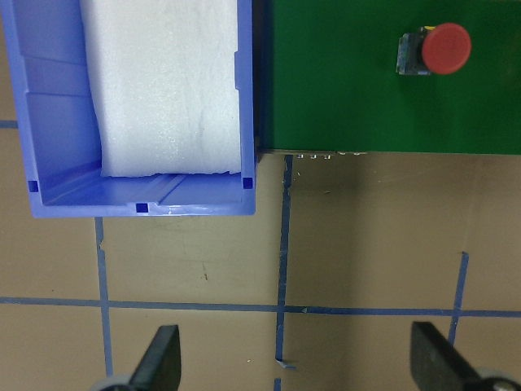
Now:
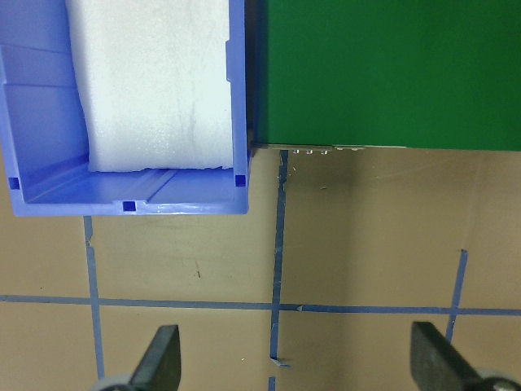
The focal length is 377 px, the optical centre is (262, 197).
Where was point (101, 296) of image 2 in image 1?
[111, 298]
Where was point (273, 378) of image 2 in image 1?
[278, 379]
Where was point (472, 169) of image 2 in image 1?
[471, 174]
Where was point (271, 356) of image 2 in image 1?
[277, 358]
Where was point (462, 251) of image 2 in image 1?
[463, 253]
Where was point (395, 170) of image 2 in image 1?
[396, 175]
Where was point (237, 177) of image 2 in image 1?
[244, 179]
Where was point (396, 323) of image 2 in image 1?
[399, 325]
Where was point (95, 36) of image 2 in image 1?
[109, 48]
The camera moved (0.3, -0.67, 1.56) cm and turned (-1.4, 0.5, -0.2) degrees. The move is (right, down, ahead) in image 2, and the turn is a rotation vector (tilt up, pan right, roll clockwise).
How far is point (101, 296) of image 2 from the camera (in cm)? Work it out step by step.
Match in image 1: (111, 298)
Lens distortion: small
With the camera's turn undone = (111, 298) rotated by (1.4, -0.5, 0.2) degrees = (108, 288)
Disparity in y = 288 - 296 = -8 px, too small to triangulate
Estimated depth ≈ 49.9 cm
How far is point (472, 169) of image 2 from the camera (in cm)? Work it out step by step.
Match in image 1: (471, 174)
Lens distortion: small
With the camera's turn undone = (471, 174) rotated by (1.4, -0.5, 0.2) degrees = (467, 166)
Disparity in x = 467 - 472 = -5 px, too small to triangulate
Estimated depth ≈ 45.6 cm
